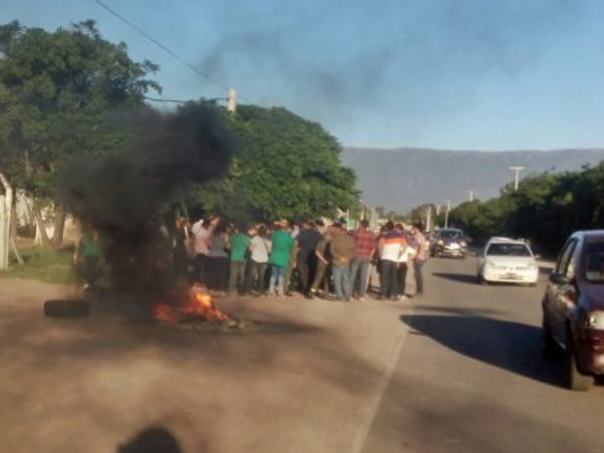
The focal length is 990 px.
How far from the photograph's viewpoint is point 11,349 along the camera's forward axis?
1120cm

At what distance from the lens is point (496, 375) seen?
11104 millimetres

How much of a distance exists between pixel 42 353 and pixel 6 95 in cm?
2193

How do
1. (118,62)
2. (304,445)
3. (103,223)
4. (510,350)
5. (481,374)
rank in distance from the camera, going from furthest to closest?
1. (118,62)
2. (103,223)
3. (510,350)
4. (481,374)
5. (304,445)

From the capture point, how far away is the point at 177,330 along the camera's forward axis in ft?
44.9

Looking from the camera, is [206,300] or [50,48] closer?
[206,300]

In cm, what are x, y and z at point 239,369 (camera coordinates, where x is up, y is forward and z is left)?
(-153, 1058, 68)

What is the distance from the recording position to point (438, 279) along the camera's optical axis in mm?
30490

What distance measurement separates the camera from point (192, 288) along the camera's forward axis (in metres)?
15.7

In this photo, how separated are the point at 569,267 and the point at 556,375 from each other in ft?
4.06

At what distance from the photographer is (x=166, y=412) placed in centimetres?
827

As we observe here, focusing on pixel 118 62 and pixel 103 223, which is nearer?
pixel 103 223

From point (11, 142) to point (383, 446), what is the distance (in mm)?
28081

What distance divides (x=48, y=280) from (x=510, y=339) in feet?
35.3

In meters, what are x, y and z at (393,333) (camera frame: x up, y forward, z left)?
(-1.59, 14.84, -1.36)

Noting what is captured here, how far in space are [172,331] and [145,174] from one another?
358 centimetres

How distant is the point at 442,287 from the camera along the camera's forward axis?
26.4 m

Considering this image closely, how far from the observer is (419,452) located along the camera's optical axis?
730 cm

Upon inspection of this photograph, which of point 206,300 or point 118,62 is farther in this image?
point 118,62

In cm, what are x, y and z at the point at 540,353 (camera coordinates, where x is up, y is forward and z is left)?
(-167, 1318, -315)

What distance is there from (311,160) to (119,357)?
23696 millimetres

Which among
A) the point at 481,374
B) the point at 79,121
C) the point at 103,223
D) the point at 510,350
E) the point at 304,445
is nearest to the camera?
the point at 304,445

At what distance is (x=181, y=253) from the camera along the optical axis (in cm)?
1983
